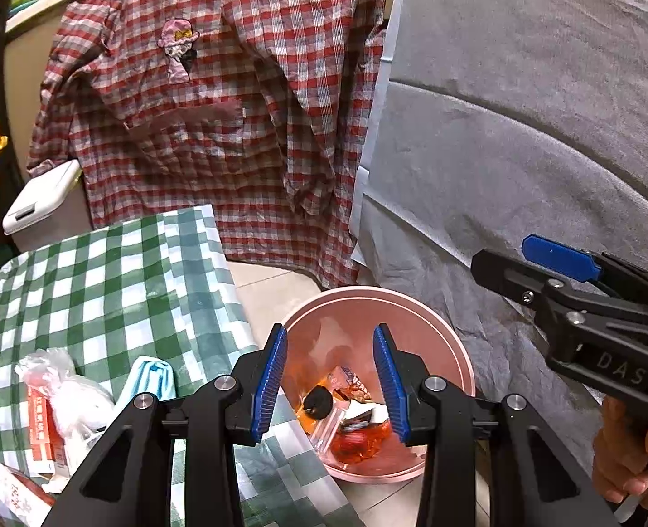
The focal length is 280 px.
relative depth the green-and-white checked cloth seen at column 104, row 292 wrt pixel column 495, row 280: 0.152 m
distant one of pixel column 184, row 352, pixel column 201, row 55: pixel column 201, row 55
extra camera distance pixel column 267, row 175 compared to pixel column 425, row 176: 0.259 m
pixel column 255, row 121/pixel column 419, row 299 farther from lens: pixel column 255, row 121
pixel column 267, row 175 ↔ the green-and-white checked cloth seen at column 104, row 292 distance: 0.432 m
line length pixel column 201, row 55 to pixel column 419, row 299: 0.609 m
